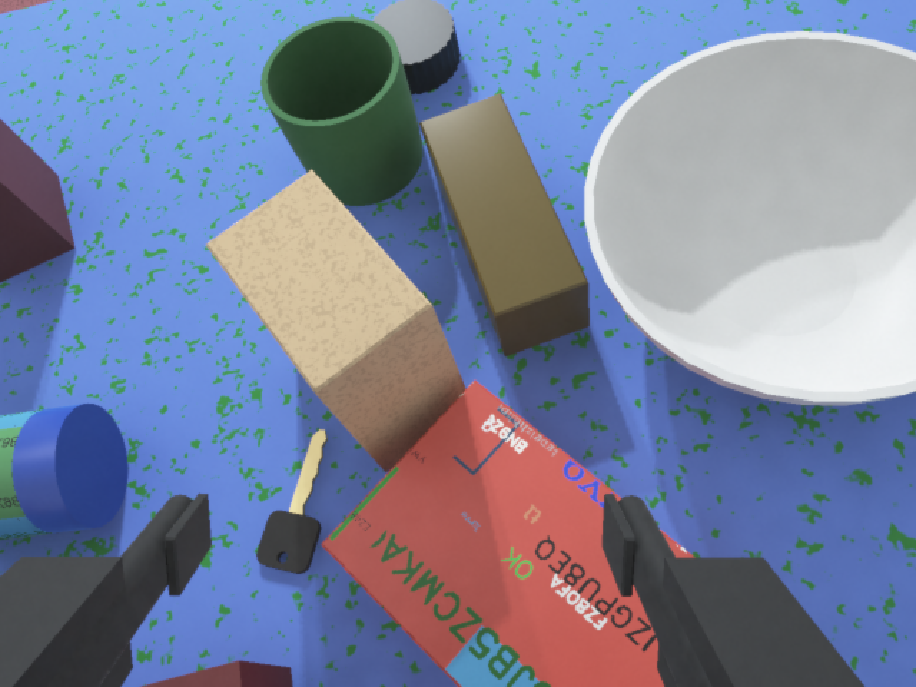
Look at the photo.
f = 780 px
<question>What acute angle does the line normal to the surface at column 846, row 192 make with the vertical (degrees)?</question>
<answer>38</answer>
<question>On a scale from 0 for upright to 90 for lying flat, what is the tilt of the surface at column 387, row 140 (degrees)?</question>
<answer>2</answer>
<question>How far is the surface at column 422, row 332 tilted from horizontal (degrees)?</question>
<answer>90</answer>
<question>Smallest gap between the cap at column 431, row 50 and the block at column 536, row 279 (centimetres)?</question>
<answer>5</answer>
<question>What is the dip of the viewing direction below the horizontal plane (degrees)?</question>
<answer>63</answer>
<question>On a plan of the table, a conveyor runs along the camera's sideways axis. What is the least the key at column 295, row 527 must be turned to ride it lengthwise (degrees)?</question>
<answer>77</answer>
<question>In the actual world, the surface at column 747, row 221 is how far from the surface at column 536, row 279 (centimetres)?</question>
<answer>9</answer>
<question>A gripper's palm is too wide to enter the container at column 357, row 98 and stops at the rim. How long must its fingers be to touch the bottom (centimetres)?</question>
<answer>5</answer>
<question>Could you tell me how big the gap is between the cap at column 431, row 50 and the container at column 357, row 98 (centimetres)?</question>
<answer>1</answer>
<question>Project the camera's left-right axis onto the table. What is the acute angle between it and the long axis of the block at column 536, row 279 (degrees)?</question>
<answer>72</answer>
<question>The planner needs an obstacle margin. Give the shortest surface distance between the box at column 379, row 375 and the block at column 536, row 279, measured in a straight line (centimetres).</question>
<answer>2</answer>
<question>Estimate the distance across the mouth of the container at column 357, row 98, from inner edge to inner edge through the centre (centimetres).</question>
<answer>5</answer>
